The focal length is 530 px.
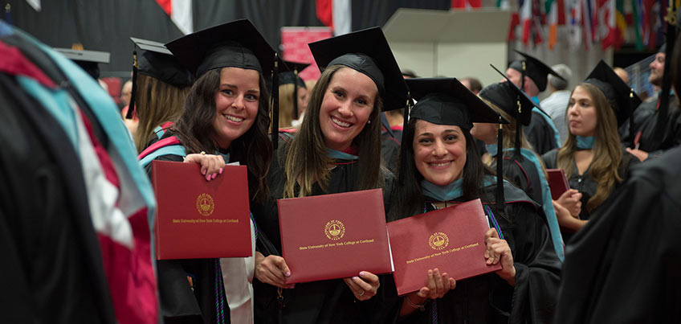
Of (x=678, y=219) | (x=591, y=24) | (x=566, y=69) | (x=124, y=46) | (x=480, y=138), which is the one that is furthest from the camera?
(x=591, y=24)

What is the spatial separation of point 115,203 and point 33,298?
0.26 meters

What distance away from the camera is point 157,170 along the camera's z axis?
2.05m

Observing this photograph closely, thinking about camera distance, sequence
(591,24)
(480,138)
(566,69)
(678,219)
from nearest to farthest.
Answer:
(678,219) < (480,138) < (566,69) < (591,24)

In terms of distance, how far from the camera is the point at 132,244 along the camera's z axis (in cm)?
123

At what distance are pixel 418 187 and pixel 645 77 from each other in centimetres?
819

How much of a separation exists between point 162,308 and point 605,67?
12.2ft

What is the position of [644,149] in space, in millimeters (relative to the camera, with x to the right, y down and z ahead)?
(3283, -130, 5766)

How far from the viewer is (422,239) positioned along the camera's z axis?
246 cm

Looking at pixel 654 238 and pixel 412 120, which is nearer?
pixel 654 238

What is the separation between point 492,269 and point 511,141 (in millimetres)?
1633

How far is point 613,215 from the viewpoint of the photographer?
1342mm

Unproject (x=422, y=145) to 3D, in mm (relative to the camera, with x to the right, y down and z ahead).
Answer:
(415, -86, 2719)

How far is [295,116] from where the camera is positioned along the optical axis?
185 inches

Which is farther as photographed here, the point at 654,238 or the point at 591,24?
the point at 591,24

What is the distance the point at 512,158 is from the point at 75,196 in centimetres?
299

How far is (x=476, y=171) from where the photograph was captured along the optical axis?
273cm

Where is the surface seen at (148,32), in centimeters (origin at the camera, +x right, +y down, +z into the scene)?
(-362, -245, 1009)

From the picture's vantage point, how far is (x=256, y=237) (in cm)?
263

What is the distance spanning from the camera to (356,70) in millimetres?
2711

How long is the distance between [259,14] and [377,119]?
870cm

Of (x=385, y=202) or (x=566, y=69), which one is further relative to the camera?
(x=566, y=69)

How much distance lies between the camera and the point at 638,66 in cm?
912
